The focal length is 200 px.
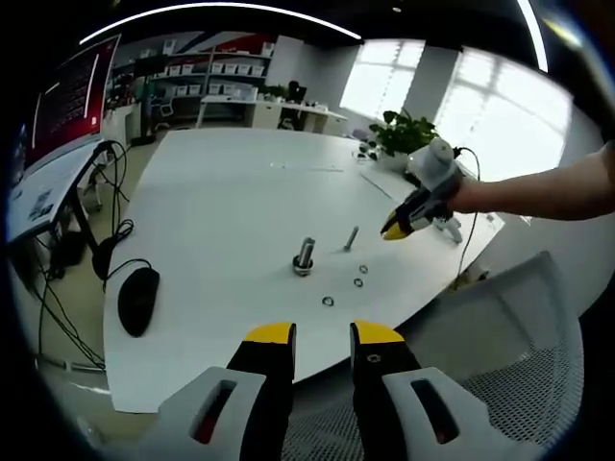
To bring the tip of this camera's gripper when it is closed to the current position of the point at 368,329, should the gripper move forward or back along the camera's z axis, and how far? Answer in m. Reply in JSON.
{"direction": "back", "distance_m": 0.030}

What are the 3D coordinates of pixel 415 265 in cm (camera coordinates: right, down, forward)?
(23.2, 7.7, 45.4)

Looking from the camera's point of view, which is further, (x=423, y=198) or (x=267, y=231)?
(x=267, y=231)

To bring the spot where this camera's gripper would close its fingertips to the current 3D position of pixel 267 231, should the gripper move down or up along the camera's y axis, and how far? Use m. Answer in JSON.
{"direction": "up", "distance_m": 0.055}

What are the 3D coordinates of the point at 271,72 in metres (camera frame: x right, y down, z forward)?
(-1.272, -4.193, 3.931)

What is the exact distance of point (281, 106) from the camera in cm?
265.2

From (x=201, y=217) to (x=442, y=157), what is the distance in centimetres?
45.0

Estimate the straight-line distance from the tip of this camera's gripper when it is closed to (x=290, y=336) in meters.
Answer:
0.038

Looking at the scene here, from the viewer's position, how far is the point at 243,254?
13.45 inches

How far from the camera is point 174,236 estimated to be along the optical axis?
0.319 metres

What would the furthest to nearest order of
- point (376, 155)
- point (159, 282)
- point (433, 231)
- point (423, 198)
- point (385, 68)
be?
point (385, 68), point (376, 155), point (433, 231), point (423, 198), point (159, 282)

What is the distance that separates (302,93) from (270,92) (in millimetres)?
729

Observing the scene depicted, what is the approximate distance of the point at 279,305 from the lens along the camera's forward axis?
288mm

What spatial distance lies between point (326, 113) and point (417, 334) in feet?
11.699

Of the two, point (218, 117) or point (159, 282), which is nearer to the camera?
point (159, 282)

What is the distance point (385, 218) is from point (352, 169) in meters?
0.355

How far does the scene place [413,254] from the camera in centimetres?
48.4

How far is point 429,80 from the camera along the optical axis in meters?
2.139

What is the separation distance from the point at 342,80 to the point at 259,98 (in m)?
2.116

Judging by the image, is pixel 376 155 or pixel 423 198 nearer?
pixel 423 198

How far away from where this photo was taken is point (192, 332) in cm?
21.0

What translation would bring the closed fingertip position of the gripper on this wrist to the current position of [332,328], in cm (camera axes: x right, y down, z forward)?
(2.0, 9.1, 15.7)

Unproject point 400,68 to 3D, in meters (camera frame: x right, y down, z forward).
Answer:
(1.428, -2.963, 2.526)

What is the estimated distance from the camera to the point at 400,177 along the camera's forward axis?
1006 millimetres

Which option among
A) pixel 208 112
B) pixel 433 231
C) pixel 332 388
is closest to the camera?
pixel 332 388

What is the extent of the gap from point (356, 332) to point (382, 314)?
10.38 inches

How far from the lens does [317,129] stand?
332.2cm
